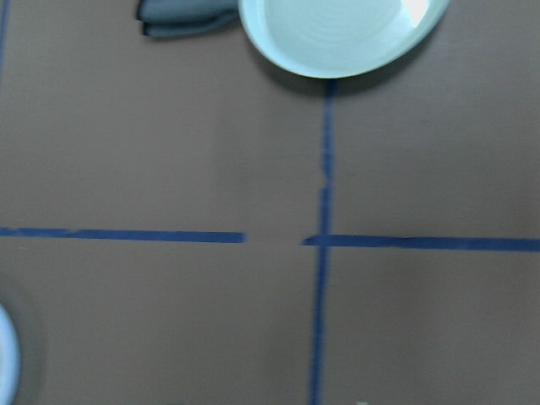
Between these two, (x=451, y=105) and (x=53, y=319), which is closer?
(x=451, y=105)

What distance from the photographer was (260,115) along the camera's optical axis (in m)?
0.36

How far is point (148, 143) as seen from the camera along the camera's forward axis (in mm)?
371

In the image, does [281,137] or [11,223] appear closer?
[281,137]

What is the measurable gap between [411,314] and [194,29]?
323 millimetres

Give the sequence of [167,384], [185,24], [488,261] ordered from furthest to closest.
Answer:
[185,24] → [167,384] → [488,261]

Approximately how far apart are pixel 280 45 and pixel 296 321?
0.810 feet

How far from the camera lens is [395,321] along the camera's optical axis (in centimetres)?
32.9

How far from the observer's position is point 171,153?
367 mm

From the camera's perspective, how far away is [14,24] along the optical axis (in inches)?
15.79

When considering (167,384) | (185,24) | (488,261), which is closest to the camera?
(488,261)

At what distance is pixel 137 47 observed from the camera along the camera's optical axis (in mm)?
380

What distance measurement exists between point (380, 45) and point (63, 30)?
31.2 centimetres

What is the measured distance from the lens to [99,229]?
370mm

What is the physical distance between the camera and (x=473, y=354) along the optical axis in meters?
0.32

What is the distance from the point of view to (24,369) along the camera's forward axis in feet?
1.21

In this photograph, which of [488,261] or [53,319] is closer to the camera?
[488,261]

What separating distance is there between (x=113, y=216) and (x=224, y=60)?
0.18 meters

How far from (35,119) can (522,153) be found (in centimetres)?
45.1

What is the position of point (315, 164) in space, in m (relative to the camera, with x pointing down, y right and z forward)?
(-0.033, 0.039, 0.348)

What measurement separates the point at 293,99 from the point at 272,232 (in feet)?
0.40

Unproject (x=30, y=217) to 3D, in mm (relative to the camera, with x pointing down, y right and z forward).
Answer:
(16, -235, 380)

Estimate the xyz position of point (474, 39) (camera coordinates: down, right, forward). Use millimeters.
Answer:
(-141, 177, 339)
